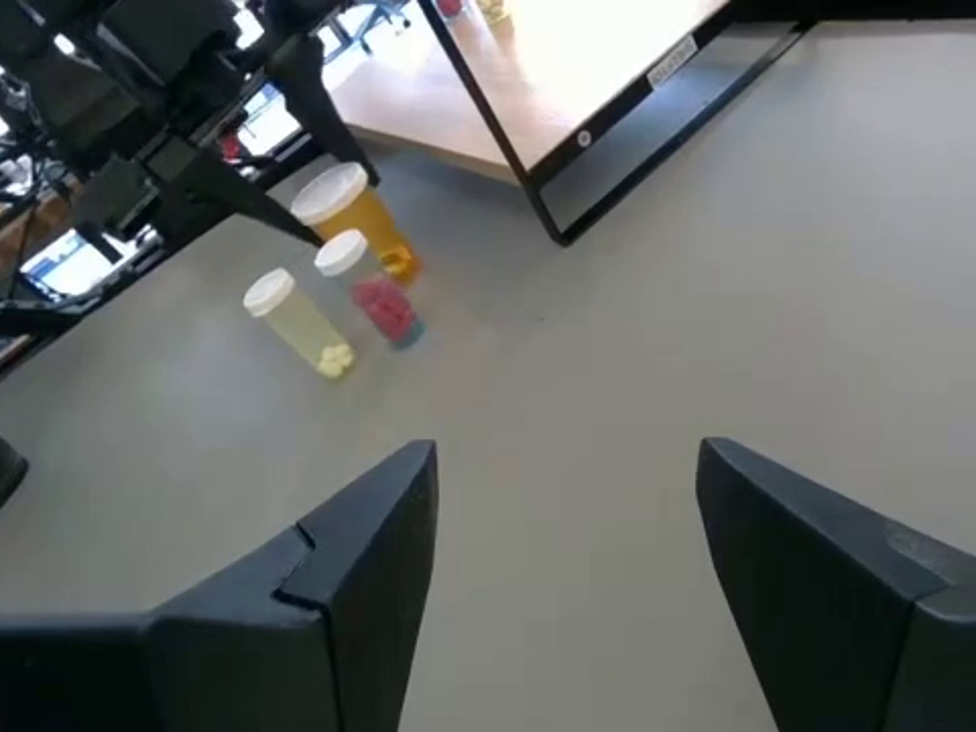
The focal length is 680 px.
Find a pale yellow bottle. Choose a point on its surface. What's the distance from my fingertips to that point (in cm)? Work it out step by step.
Where the fingertips would meet: pixel (599, 485), depth: about 10.9 cm
Pale yellow bottle: pixel (277, 303), depth: about 30.5 cm
Forward = object depth - fingertip depth = 30.5 - 10.9 = 19.6 cm
Right of the fingertips: about -12.6 cm
Down from the fingertips: about -4.8 cm
Distance = sqrt(forward^2 + right^2 + down^2) = sqrt(19.6^2 + (-12.6)^2 + (-4.8)^2) = 23.8 cm
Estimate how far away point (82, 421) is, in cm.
43.0
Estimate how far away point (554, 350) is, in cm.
27.0
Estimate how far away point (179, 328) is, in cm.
45.8
